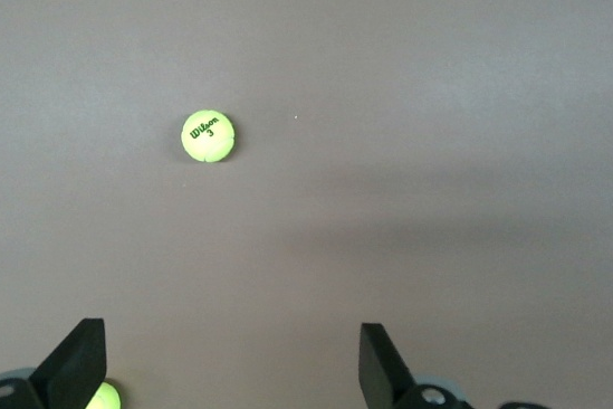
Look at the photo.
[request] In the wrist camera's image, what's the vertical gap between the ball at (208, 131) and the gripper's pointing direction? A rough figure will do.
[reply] up: 9 centimeters
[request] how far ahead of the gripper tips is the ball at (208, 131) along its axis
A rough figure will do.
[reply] approximately 39 centimeters
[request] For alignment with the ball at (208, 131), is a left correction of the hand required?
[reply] yes
